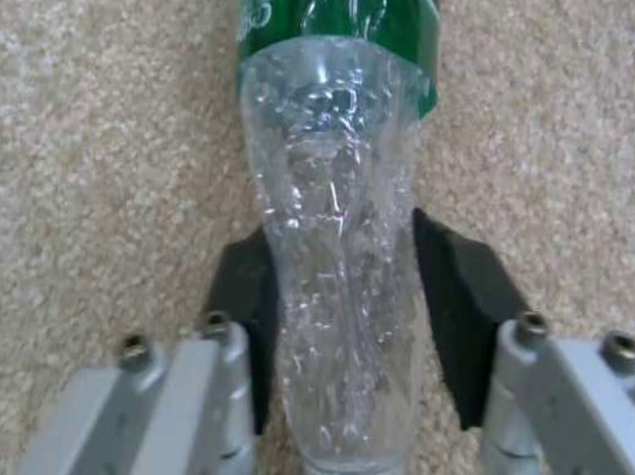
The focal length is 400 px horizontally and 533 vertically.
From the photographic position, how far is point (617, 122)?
17.5 cm

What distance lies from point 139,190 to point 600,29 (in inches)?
8.08

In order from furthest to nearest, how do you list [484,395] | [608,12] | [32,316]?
[608,12], [32,316], [484,395]

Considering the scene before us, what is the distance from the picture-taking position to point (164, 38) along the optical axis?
0.522 ft

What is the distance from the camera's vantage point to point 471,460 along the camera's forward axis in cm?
15.0

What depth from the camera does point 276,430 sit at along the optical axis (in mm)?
144

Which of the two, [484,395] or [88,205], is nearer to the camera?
[484,395]

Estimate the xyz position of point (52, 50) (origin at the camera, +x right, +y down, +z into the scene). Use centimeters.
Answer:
(-10.3, -5.5, 15.4)

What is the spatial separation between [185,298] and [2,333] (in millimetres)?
64

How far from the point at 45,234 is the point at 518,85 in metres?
0.195

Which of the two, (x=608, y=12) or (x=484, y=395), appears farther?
(x=608, y=12)

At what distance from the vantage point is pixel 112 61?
156mm

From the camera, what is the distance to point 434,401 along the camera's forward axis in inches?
5.94

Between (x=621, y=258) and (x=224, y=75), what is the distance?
174mm

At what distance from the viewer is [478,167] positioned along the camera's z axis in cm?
16.5

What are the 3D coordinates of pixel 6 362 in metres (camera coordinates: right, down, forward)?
(-0.110, 0.033, 0.138)

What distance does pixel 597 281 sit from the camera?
164 millimetres

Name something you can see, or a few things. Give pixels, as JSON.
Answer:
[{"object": "bottle", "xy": [335, 195]}]
